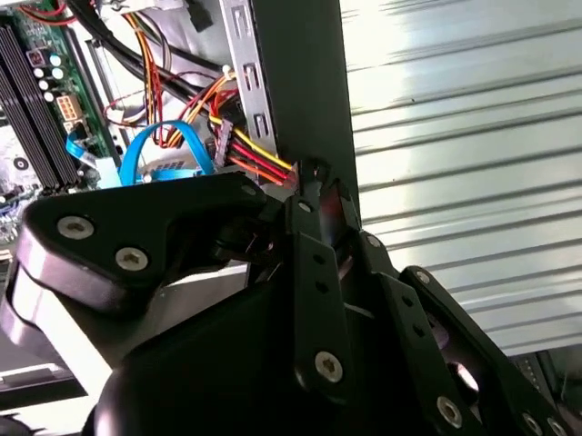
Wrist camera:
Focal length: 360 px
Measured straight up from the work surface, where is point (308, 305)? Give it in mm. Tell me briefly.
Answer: Relative to the work surface, the height of point (308, 305) is 280 mm.
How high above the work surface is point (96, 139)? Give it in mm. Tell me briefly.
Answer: Measured up from the work surface, point (96, 139) is at 18 mm.
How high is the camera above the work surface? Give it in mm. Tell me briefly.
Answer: The lens's height over the work surface is 340 mm.
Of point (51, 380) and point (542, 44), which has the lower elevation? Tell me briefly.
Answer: The one that's lower is point (542, 44).
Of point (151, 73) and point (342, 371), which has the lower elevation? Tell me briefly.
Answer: The one that's lower is point (151, 73).
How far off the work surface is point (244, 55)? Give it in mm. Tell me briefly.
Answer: Measured up from the work surface, point (244, 55) is at 169 mm.
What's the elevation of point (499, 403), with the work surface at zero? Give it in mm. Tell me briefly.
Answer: Relative to the work surface, the height of point (499, 403) is 288 mm.
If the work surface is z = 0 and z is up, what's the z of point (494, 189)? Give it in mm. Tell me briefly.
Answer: Measured up from the work surface, point (494, 189) is at 0 mm.
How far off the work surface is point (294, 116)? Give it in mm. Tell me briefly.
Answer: Relative to the work surface, the height of point (294, 116) is 174 mm.
